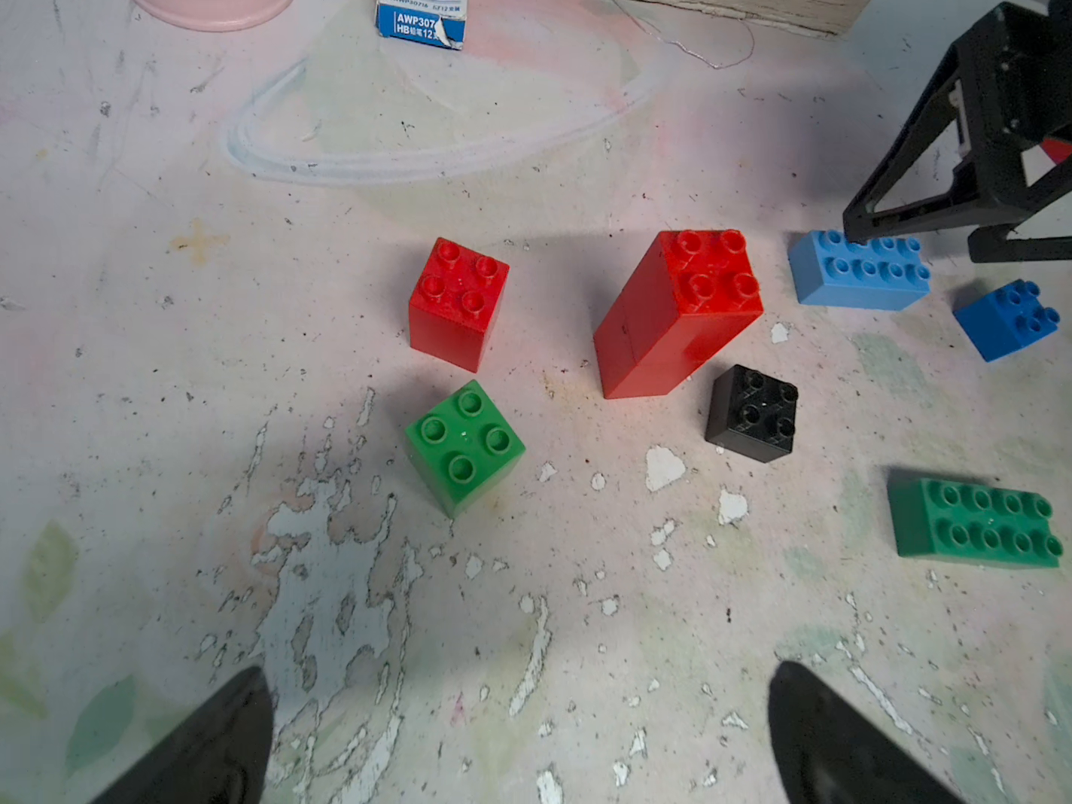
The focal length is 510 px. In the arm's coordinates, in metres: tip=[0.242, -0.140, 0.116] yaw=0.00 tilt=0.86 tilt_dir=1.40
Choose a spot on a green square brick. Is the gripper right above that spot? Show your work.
Green square brick: pixel (462, 449)
Where the gripper would land: (464, 633)
Gap right in the image ≈ -0.007 m
Gap up in the image ≈ 0.058 m
Image right, in the arm's axes = (cos(yaw), sin(yaw)) = (cos(0.00), sin(0.00)) = (1.000, 0.000)
Image up, in the arm's axes = (-sin(yaw), cos(yaw)) = (0.000, 1.000)
Move = gap right × image right + gap up × image up = -0.007 × (1.000, 0.000) + 0.058 × (0.000, 1.000) = (-0.007, 0.058) m
New position = tip + move = (0.242, -0.140) + (-0.007, 0.058) = (0.235, -0.082) m
Length of the move = √((-0.007)² + 0.058²) = 0.058 m
Lined up (within 0.02 m)? 0.058 ≥ 0.02, so no
